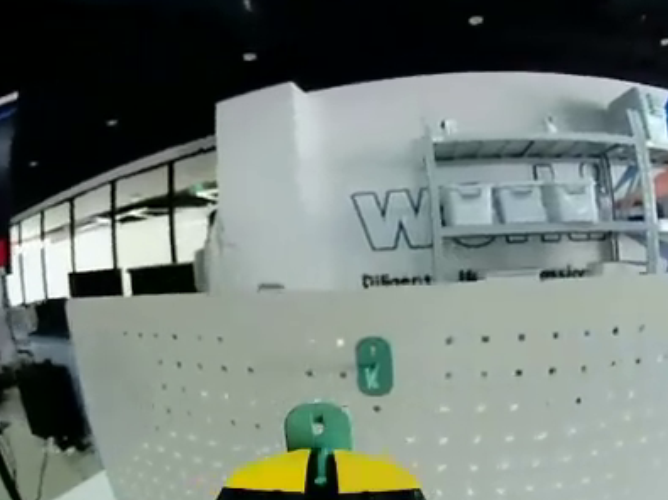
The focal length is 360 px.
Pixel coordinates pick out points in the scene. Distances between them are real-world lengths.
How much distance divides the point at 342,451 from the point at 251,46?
264.6 centimetres

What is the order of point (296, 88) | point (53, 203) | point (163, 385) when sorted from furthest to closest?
point (53, 203)
point (296, 88)
point (163, 385)

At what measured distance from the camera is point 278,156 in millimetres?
2713

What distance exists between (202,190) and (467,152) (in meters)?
2.784

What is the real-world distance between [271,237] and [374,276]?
0.846 meters

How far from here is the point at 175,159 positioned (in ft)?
12.697

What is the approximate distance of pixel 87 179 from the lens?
13.960 ft

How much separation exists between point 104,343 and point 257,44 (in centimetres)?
242.7

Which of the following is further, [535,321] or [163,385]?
[163,385]

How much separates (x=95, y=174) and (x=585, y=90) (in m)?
5.696

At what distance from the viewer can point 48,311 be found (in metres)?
2.197

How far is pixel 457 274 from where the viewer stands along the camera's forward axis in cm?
257.3

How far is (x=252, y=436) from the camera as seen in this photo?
0.275 meters

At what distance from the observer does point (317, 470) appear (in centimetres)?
9.8

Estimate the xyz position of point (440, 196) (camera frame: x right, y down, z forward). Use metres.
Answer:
(0.632, -0.324, 2.059)

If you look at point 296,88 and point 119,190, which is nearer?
point 296,88

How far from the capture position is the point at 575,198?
1.746m

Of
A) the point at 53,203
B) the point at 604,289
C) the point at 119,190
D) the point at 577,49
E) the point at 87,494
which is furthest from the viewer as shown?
the point at 53,203

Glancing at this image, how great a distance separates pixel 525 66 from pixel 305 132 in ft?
6.257

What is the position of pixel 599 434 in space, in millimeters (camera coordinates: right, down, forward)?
(211, 137, 195)

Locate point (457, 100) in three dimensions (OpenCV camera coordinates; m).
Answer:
(0.978, -1.205, 2.562)

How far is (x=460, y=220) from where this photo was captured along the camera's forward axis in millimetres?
1995
